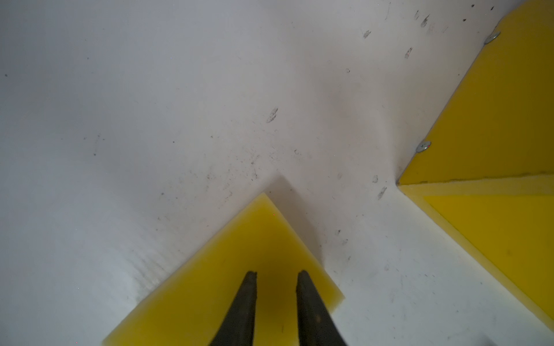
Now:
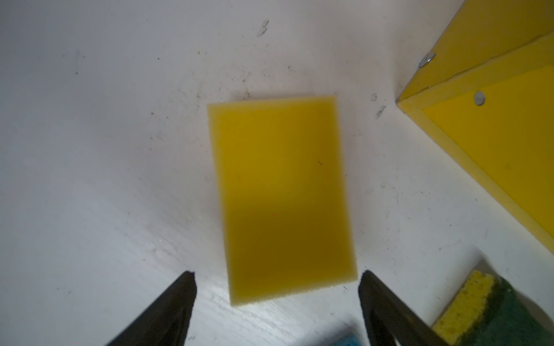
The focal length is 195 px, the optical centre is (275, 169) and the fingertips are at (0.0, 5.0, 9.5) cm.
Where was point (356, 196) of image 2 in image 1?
[360, 279]
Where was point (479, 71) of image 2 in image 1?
[474, 183]
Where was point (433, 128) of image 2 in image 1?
[434, 212]
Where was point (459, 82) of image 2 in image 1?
[456, 188]
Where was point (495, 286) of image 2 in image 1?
out of view
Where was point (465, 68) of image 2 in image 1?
[461, 176]
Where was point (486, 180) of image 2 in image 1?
[489, 265]
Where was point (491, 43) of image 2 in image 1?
[482, 158]
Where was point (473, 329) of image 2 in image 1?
out of view
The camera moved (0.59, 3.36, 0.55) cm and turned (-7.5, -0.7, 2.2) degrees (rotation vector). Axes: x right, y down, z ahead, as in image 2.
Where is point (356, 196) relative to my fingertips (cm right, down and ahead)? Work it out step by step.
Match in image 1: (360, 279)
Lens distortion: small, but non-square pixels can throw off triangulation
Depth ≈ 13.9 cm
Right of the camera = (x − centre x) × depth ÷ focal length = (356 − 275) × 13.9 ÷ 195 = 5.8 cm
Down from the camera = (y − centre y) × depth ÷ focal length = (196 − 169) × 13.9 ÷ 195 = 1.9 cm
Offset = (right, down, depth) − fingertips = (5.8, 1.9, 13.9) − (0.0, 5.0, 9.5) = (5.8, -3.1, 4.4) cm
Would the fingertips close on that exact spot? no
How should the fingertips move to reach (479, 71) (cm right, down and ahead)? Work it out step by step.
Match in image 1: (474, 183)
Lens distortion: small, but non-square pixels can throw off triangulation
Depth ≈ 9.2 cm
Right of the camera ≈ 9.6 cm
Down from the camera ≈ -4.3 cm
Offset = (right, down, depth) − fingertips = (9.6, -4.3, 9.2) − (0.0, 5.0, 9.5) = (9.6, -9.3, -0.3) cm
Would the fingertips close on that exact spot? no
